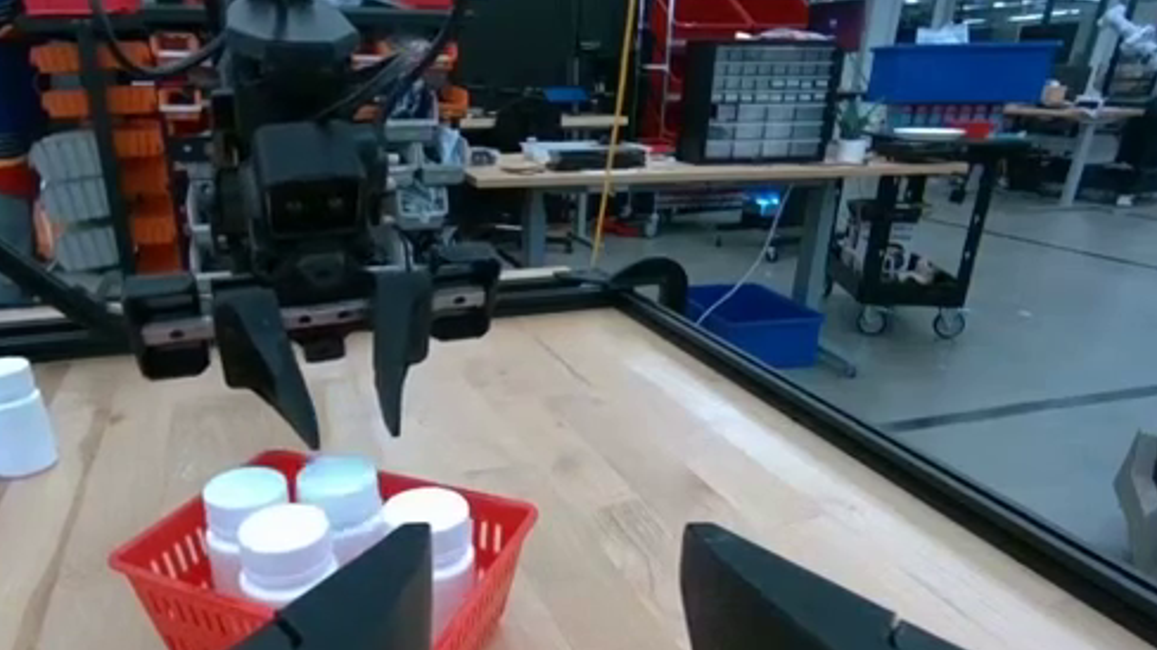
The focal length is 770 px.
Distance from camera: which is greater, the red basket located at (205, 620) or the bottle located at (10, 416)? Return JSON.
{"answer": "bottle"}
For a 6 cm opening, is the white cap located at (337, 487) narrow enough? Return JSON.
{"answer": true}
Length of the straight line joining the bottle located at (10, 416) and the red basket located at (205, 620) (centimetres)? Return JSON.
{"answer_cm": 25.6}
